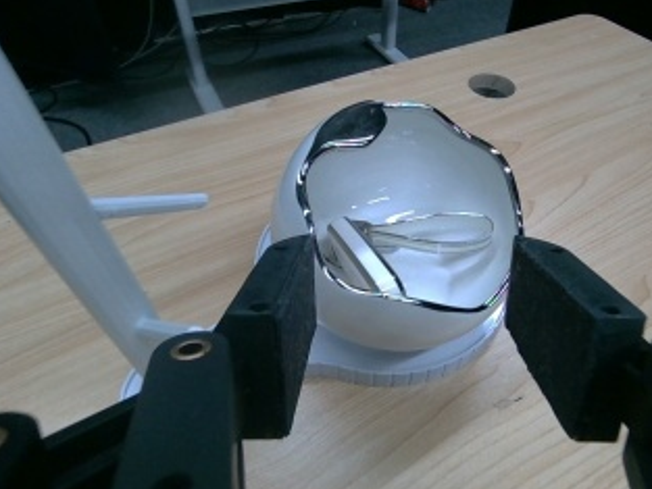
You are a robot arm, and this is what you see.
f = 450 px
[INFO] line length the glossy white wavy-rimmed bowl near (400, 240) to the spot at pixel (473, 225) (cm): 4.3
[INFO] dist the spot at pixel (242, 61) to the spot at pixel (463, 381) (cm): 189.2
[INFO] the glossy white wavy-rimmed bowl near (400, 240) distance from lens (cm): 26.3
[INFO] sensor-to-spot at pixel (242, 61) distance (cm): 189.9
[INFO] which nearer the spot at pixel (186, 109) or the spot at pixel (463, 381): spot at pixel (463, 381)
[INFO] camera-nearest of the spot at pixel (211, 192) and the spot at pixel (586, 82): spot at pixel (211, 192)
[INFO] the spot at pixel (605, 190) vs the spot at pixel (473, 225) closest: spot at pixel (473, 225)
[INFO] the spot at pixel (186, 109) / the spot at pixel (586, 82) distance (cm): 146.1
